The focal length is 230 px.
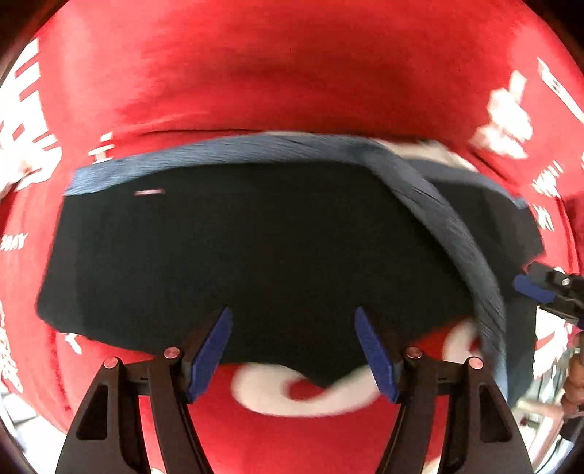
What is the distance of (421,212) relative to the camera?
199 millimetres

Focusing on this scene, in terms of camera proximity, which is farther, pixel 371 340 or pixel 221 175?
pixel 221 175

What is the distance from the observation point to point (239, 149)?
206 millimetres

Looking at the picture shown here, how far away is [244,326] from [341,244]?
10.4 cm

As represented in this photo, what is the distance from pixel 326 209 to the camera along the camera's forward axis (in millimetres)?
200

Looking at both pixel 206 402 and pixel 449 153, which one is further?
pixel 449 153

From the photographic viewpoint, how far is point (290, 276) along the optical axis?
6.98 inches

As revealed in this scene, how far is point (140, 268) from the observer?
0.580 ft

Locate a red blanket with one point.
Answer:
[292, 73]

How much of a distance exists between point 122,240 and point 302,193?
188 millimetres

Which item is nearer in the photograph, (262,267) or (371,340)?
(371,340)

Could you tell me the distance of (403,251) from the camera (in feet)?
0.64

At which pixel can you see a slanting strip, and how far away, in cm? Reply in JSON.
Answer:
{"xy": [460, 233], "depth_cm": 17.5}

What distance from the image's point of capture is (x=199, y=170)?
0.21 metres

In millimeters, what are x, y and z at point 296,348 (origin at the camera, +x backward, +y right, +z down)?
(-163, 2, 79)

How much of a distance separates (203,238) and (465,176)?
1.139 feet

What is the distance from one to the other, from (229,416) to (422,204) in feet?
0.91

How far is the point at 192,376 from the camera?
65 mm

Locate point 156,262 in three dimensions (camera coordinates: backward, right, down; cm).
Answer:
(-17.9, -12.5, 1.5)

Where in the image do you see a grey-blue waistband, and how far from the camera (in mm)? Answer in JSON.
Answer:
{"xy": [204, 156], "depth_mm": 206}
